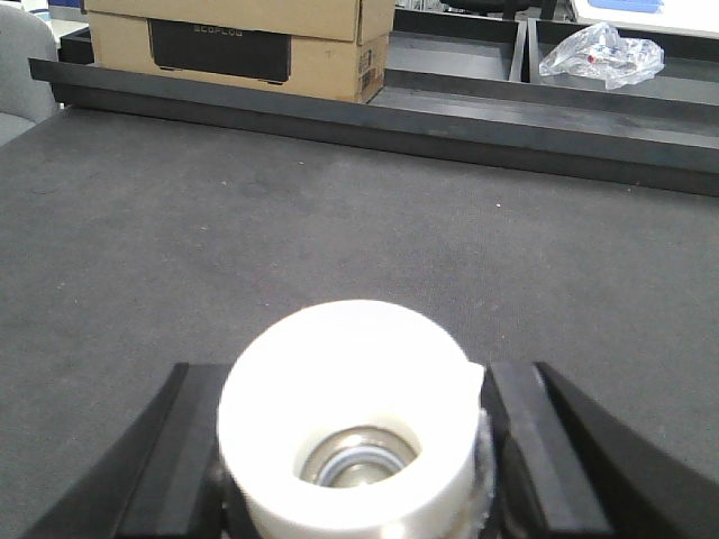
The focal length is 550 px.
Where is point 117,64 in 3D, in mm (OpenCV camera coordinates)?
(-422, -327, 985)

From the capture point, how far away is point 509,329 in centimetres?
62.0

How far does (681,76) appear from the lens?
1.611 meters

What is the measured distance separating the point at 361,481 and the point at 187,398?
0.120 feet

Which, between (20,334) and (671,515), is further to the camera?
(20,334)

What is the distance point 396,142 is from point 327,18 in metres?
0.220

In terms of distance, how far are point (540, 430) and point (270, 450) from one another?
0.144ft

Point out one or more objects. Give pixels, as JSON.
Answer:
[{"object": "clear plastic bag", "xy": [595, 55]}]

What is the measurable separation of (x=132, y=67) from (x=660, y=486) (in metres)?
1.068

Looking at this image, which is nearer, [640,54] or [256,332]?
[256,332]

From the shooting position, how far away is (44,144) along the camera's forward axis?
0.920m

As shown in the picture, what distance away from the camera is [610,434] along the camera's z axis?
8.5 cm

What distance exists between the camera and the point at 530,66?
1.439 meters

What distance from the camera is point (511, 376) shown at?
0.102 m

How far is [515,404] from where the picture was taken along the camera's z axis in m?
0.095

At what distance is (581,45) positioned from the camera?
62.21 inches

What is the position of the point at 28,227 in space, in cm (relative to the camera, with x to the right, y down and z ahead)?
(-43.0, -3.0, 73.4)

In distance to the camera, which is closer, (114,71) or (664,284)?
(664,284)
